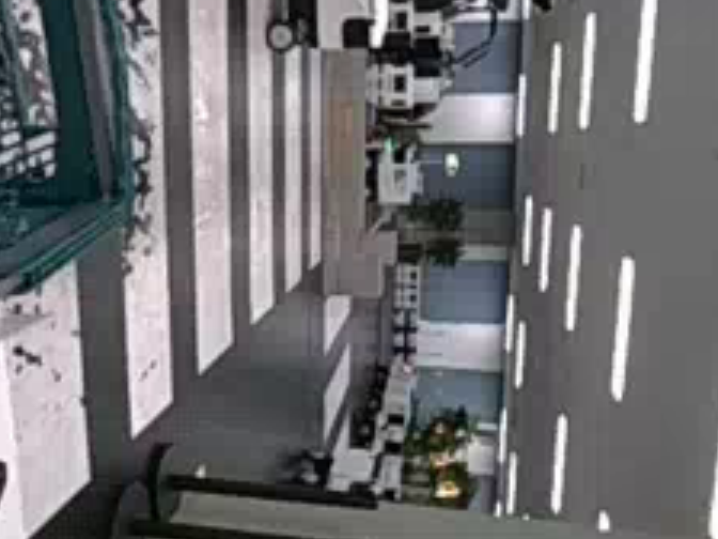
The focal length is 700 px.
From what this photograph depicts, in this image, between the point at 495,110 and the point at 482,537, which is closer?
the point at 482,537

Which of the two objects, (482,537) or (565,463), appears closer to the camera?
(482,537)

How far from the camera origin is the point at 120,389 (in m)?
2.382

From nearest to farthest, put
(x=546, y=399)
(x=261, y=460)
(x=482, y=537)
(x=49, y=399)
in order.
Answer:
(x=49, y=399) < (x=482, y=537) < (x=261, y=460) < (x=546, y=399)

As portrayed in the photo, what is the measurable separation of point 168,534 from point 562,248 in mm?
7807

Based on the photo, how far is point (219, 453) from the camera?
141.93 inches

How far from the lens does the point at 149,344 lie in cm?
262.4

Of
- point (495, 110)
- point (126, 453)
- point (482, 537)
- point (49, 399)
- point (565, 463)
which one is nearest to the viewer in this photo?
point (49, 399)

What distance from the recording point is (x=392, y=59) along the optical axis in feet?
29.080

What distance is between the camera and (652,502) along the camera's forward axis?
17.382 ft

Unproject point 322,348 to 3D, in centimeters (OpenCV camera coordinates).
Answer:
(-38.2, 76.7, 681.8)

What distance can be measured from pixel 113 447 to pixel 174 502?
24.78 inches

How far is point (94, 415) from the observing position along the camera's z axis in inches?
86.19

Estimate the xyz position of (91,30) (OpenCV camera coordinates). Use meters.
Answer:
(-0.152, -0.136, 0.377)

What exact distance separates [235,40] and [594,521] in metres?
5.644

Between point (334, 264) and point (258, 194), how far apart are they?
2698mm

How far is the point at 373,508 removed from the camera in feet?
8.954

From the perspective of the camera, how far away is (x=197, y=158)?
3069mm

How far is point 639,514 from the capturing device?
555.1 cm

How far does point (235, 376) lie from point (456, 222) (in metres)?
10.225

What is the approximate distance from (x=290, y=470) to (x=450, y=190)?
9003 mm

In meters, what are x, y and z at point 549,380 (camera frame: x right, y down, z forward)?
(2.481, 1.472, 9.647)

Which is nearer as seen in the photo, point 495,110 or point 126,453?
point 126,453
